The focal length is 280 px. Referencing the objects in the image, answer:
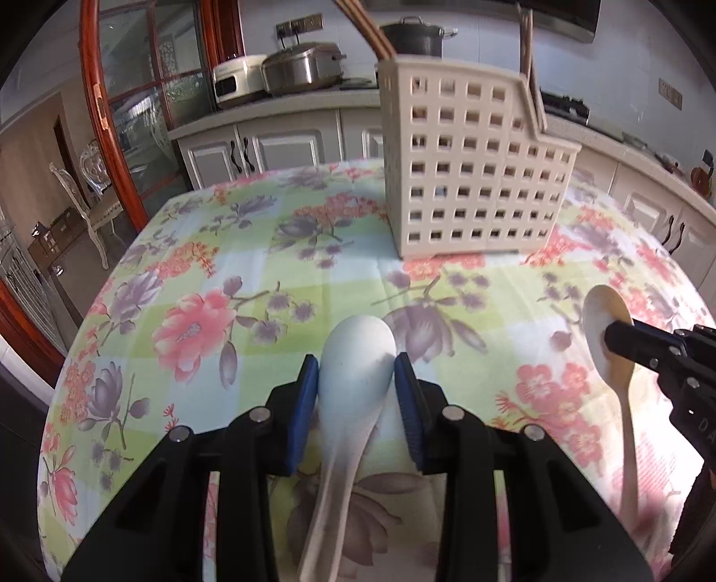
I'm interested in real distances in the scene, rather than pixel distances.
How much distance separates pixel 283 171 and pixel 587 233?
1.427 feet

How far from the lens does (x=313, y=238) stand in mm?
249

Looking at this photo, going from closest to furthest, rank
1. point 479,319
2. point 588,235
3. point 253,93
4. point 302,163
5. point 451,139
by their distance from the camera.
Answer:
point 451,139, point 479,319, point 588,235, point 302,163, point 253,93

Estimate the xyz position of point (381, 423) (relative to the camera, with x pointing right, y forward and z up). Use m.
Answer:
(0.012, 0.131, -0.066)

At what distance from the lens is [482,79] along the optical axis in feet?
0.365

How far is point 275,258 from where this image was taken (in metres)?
0.233

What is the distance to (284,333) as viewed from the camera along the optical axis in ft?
0.575

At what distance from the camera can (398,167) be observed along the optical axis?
0.535ft

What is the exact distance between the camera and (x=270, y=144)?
0.755m

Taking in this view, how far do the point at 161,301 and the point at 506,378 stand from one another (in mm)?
278

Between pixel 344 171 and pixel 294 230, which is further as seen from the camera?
pixel 344 171

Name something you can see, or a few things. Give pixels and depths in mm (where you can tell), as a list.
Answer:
- chair (89,215)
- rice cooker (300,67): 709 mm
- cream perforated utensil basket (470,170): 160 mm
- red-framed glass door (94,112)
- white ceramic spoon (354,381): 117 mm

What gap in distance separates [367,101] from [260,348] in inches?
25.13

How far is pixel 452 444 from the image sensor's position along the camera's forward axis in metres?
0.069

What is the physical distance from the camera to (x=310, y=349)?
0.165 meters

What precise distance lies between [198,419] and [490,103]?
0.259 m

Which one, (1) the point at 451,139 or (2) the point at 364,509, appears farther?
(1) the point at 451,139

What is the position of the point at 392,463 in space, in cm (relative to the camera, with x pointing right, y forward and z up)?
(1.7, 11.5, -8.2)
